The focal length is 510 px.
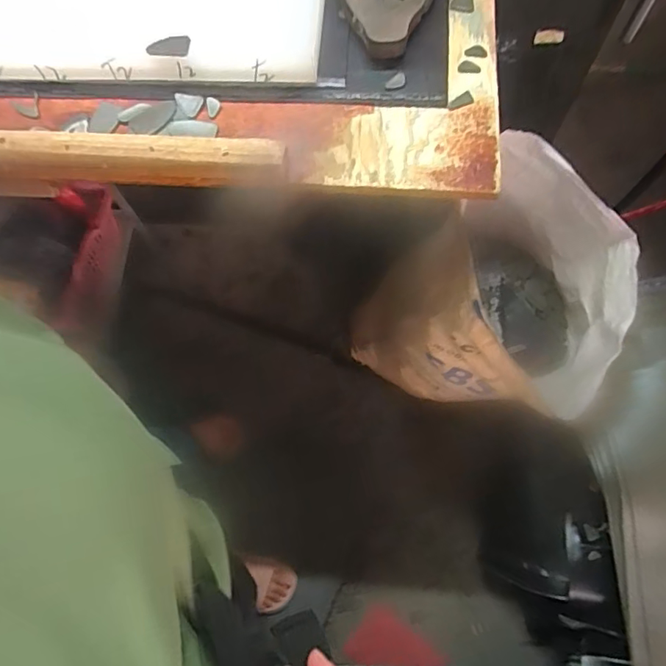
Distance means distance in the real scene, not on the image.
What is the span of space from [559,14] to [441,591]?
3.931 feet

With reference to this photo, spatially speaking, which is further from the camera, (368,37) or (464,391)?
(464,391)

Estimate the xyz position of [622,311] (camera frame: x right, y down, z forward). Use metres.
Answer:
(0.464, -0.035, 0.812)

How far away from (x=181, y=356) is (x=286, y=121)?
102.6cm

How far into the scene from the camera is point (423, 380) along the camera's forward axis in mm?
1158

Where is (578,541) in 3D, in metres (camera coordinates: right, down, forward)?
(0.484, 0.410, 0.997)

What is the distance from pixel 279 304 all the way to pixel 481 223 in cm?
60.1

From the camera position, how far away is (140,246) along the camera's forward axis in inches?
60.89

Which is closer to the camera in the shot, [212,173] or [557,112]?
[212,173]

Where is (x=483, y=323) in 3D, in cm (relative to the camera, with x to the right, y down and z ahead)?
(22.6, -1.4, 76.2)

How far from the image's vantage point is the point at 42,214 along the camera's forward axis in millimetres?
1073

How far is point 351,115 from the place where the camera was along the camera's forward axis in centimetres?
49.5

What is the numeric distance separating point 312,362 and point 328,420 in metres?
0.166

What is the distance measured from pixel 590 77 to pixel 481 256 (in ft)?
3.342

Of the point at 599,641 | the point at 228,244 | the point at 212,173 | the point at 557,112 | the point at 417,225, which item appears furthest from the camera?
the point at 228,244

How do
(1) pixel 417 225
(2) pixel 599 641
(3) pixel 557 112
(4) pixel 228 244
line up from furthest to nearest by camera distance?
(4) pixel 228 244 > (1) pixel 417 225 > (2) pixel 599 641 > (3) pixel 557 112

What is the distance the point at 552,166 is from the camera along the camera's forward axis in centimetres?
84.5

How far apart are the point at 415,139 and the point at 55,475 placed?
426mm

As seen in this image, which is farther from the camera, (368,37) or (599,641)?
(599,641)

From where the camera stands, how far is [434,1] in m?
0.528

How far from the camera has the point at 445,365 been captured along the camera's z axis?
1.019 metres

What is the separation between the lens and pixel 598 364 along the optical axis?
84.1 centimetres

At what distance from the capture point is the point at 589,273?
93.9 centimetres
